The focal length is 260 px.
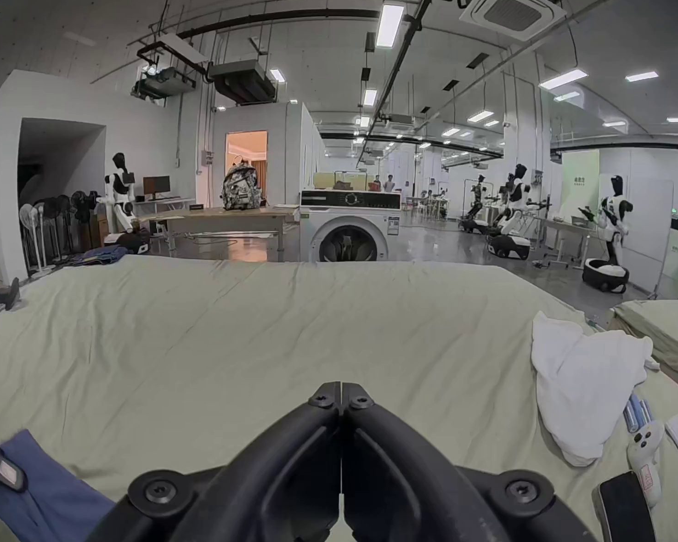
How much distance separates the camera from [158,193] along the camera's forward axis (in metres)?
4.73

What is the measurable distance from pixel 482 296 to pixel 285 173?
20.334ft

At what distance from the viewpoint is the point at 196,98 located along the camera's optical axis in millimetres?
4760

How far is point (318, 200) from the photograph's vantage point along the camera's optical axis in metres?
1.46

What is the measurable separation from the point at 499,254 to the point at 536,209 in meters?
1.06

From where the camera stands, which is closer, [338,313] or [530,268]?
[338,313]

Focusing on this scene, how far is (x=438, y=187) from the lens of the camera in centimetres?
699.0

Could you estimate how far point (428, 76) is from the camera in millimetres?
6764

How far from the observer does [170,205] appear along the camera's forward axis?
15.905 ft

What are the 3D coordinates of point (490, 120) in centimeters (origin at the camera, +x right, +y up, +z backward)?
(463.2, 459.4, -624.6)

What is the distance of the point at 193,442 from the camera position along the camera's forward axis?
0.809 ft

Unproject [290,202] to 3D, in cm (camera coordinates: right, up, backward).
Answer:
(-119.7, 170.9, -629.6)

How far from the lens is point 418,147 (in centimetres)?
690.3

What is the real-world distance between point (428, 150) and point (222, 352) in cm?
792.5

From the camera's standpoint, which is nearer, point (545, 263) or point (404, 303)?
point (404, 303)

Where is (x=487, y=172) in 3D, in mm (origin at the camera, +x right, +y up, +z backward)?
(4179, 2772, -6260)

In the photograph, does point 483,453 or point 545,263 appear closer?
point 483,453

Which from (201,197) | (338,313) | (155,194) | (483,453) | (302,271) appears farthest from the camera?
(201,197)

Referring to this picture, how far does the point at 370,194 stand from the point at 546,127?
6.77m

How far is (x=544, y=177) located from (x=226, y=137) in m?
8.15

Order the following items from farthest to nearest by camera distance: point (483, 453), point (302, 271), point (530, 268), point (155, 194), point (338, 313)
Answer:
point (155, 194) → point (530, 268) → point (302, 271) → point (338, 313) → point (483, 453)

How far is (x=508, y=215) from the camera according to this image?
12.275 feet

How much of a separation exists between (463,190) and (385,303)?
7.25 metres
